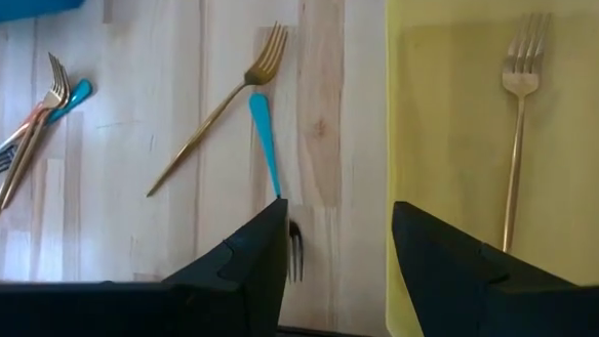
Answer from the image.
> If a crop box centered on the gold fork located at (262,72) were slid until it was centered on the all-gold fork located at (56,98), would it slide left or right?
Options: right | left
left
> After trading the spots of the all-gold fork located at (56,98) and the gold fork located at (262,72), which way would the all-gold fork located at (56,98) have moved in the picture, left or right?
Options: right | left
right
